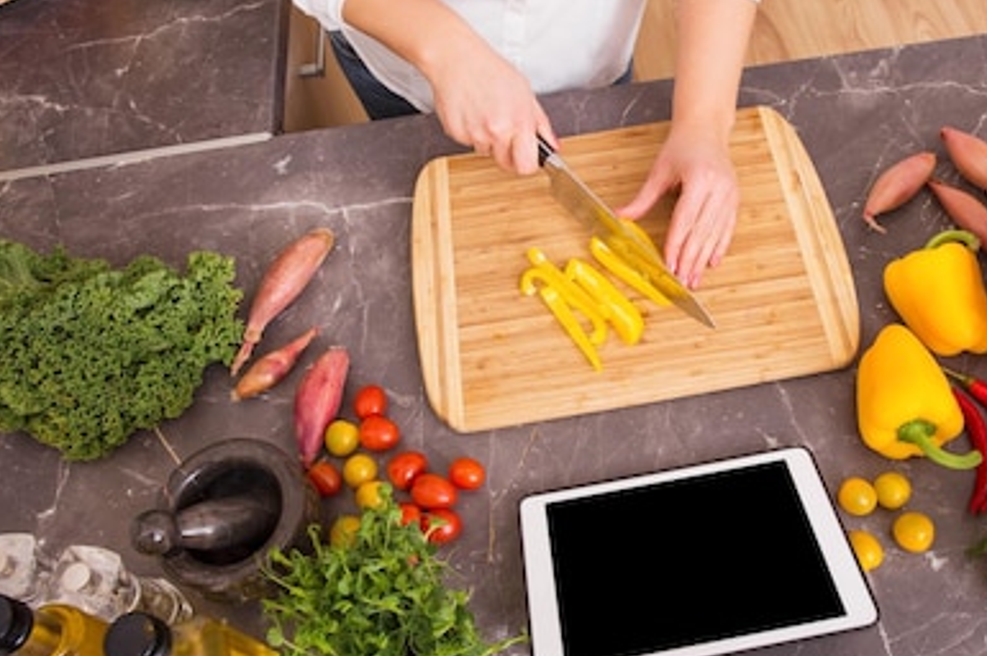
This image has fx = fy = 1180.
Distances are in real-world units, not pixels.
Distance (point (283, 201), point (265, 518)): 379 mm.
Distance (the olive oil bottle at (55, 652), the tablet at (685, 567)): 418 mm.
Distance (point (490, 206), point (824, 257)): 306 mm.
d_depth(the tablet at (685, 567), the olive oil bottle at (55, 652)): 131 mm.
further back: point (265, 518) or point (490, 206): Point (490, 206).
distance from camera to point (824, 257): 1043 mm.
